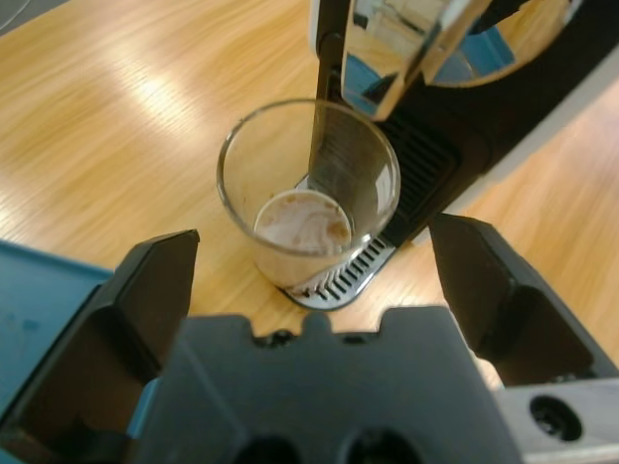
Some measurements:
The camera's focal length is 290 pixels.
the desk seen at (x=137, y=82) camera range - 26.7 cm.
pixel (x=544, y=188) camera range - 26.2 cm.
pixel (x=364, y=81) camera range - 8.9 cm.
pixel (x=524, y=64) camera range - 8.2 cm.
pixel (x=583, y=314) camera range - 21.7 cm.
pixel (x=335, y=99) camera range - 14.4 cm.
